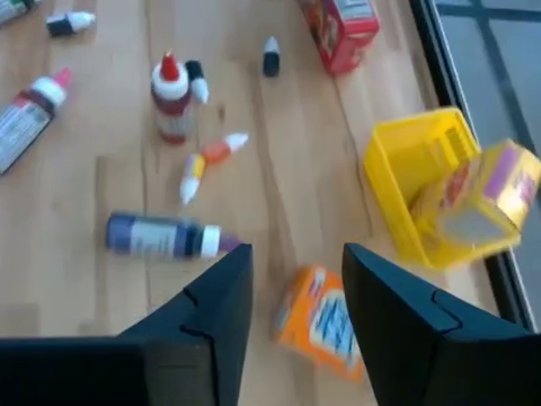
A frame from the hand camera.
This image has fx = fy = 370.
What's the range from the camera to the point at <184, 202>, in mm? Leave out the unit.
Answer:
354
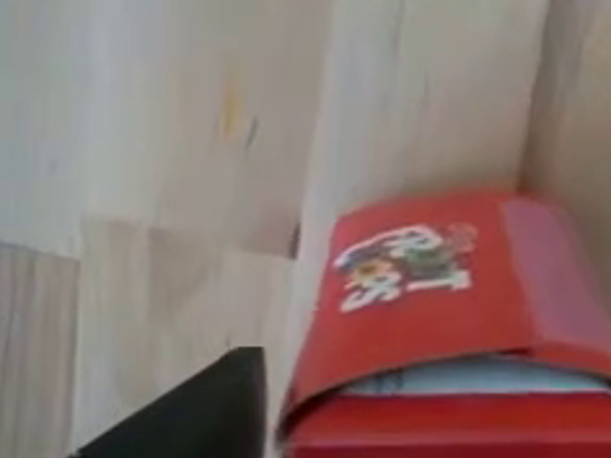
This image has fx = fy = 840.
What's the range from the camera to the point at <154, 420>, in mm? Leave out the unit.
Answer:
85
